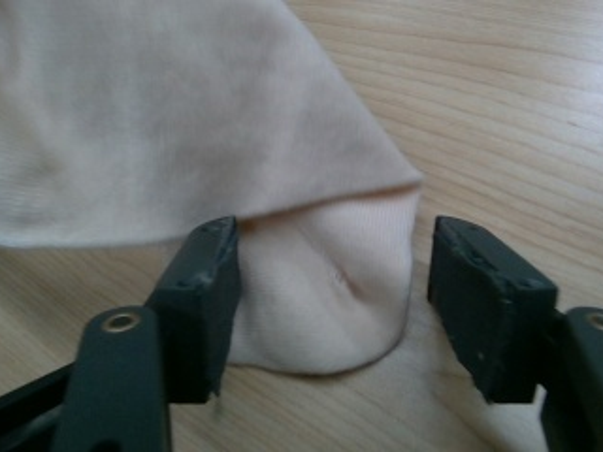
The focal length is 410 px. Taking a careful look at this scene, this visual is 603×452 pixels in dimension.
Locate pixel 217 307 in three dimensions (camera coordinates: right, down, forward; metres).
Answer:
(-0.015, 0.015, 0.075)

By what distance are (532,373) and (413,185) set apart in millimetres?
61

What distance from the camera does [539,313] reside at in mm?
66

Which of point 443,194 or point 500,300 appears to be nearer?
point 500,300

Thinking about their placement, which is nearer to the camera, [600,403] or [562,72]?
[600,403]

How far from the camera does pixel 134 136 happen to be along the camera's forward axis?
14.0 cm

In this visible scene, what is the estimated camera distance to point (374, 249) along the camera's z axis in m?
0.10

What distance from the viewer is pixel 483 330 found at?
0.07m

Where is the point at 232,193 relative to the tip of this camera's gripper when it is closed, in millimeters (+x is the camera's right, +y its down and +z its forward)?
(-29, -16, 4)

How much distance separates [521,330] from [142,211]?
0.368 feet

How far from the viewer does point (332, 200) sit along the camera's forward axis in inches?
4.22

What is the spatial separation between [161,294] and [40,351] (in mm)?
73

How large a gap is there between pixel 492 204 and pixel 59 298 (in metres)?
0.13

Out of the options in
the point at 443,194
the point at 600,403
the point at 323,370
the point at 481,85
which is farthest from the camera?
the point at 481,85

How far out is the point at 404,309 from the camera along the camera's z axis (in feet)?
0.29

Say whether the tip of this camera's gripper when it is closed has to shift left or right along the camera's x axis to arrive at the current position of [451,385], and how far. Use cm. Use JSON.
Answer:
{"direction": "right", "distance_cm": 2.6}

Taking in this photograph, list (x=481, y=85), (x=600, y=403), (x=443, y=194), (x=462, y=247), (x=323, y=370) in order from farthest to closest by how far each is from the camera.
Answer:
(x=481, y=85), (x=443, y=194), (x=323, y=370), (x=462, y=247), (x=600, y=403)

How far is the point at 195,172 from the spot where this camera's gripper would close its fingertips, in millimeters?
55

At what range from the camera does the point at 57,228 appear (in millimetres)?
134

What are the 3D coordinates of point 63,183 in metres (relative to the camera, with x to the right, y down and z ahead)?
(-0.081, -0.014, 0.138)

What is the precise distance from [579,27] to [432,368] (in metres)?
0.14

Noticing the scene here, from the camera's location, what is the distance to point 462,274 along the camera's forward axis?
0.08 meters

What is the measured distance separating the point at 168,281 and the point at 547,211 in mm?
103

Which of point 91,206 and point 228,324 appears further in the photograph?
point 91,206

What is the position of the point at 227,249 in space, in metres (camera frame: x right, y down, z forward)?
(-0.015, 0.005, 0.084)

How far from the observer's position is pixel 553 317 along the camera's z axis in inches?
2.63

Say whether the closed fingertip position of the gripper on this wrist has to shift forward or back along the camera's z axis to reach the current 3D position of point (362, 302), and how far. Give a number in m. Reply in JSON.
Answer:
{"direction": "back", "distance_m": 0.021}
